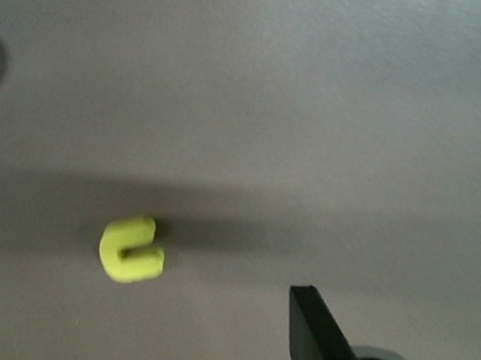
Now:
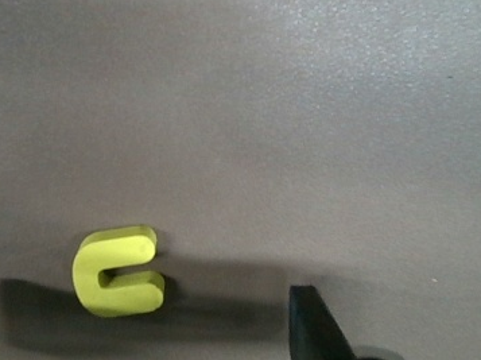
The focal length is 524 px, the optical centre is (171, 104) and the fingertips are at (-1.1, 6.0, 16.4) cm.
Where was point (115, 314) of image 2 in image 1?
[130, 280]
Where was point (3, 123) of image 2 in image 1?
[43, 153]
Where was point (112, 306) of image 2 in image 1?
[127, 276]
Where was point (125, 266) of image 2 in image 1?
[135, 247]
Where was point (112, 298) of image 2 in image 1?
[127, 269]
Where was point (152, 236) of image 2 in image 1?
[152, 225]
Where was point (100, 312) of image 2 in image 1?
[120, 279]
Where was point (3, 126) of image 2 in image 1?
[43, 155]
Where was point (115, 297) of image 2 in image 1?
[129, 268]
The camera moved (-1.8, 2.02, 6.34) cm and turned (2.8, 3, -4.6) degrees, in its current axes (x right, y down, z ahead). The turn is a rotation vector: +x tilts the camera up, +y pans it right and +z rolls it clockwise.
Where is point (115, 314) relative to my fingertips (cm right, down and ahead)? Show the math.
In image 1: (130, 280)
Lens distortion: small
Without the rotation = (130, 280) rotated by (-2.8, -3, 4.6) degrees = (86, 305)
Disparity in x = 86 - 115 = -29 px
Pixels from centre = 86 - 171 = -85 px
Depth = (focal length * move right - pixels from centre * move ahead) / disparity = (524 * (-1.8) - (-85) * 6.34) / (-29) = (-943.2 - (-538.9)) / (-29) = -404.3 / (-29) = 13.9 cm
Right of the camera = (x - centre x) * depth / focal length = (115 - 171) * 13.9 / 524 = -1.5 cm
Down from the camera = (y - centre y) * depth / focal length = (314 - 104) * 13.9 / 524 = 5.6 cm
Offset = (right, down, depth) - fingertips = (-1.5, 5.6, 13.9) - (-1.1, 6.0, 16.4) = (-0.4, -0.4, -2.5) cm
Between the fingers? yes
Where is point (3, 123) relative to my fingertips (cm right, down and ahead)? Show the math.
In image 1: (43, 153)
Lens distortion: small
Without the rotation = (43, 153) rotated by (-2.8, -3, 4.6) degrees = (8, 168)
Disparity in y = 168 - 123 = 45 px
Pixels from centre = 168 - 104 = 64 px
Depth = (focal length * move down - pixels from centre * move ahead) / disparity = (524 * 2.02 - 64 * 6.34) / 45 = (1058.48 - 405.76) / 45 = 652.72 / 45 = 14.5 cm
Right of the camera = (x - centre x) * depth / focal length = (3 - 171) * 14.5 / 524 = -4.6 cm
Down from the camera = (y - centre y) * depth / focal length = (123 - 104) * 14.5 / 524 = 0.5 cm
Offset = (right, down, depth) - fingertips = (-4.6, 0.5, 14.5) - (-1.1, 6.0, 16.4) = (-3.5, -5.5, -1.9) cm
Between the fingers? no
